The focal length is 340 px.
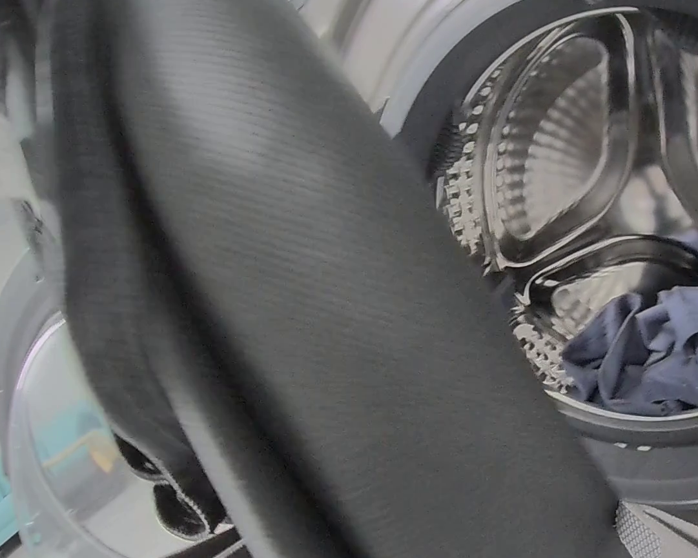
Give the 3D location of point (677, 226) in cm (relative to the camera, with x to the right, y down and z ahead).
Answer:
(36.0, -7.9, 26.3)

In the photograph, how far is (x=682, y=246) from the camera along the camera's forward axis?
26.4 centimetres

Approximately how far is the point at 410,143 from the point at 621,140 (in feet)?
0.91

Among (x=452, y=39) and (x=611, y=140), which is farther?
(x=611, y=140)

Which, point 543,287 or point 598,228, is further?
point 543,287

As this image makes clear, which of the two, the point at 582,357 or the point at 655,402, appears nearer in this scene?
the point at 655,402

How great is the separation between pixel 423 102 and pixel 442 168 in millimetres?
77

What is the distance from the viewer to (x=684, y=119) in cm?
22.9

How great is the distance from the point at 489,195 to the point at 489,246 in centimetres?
8.3

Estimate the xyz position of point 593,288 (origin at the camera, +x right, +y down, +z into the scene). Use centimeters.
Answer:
(34.0, 0.2, 39.1)

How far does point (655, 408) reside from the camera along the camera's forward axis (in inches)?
7.37

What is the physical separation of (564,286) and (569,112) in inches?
9.86

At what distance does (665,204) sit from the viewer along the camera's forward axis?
0.879 ft

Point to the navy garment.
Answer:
[675,348]

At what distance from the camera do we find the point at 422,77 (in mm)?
178

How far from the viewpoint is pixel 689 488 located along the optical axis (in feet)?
0.33

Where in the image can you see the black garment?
(353, 360)

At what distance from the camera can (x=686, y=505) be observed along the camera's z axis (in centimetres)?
10.1

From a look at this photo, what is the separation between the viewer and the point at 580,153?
0.35m
